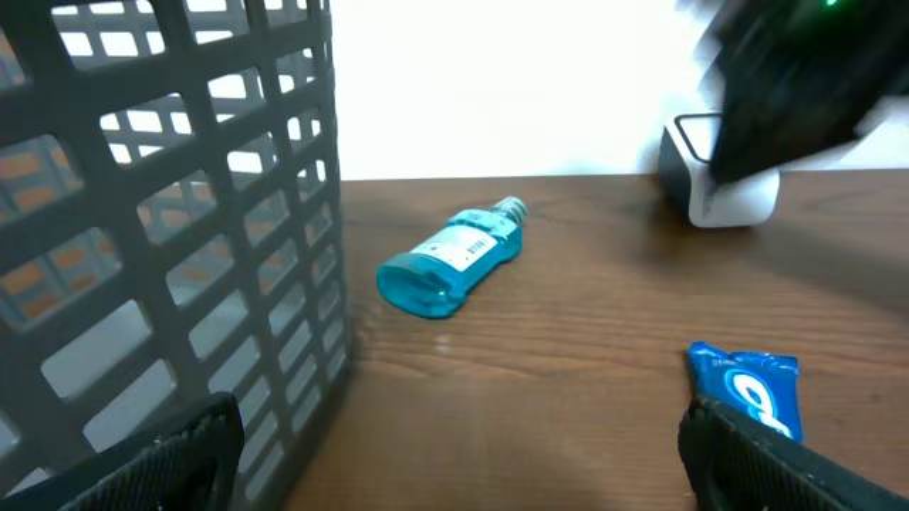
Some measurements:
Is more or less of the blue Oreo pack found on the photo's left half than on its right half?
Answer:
Less
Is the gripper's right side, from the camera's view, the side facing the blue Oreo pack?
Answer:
Yes
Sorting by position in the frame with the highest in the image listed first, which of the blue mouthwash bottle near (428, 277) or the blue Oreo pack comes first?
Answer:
The blue mouthwash bottle
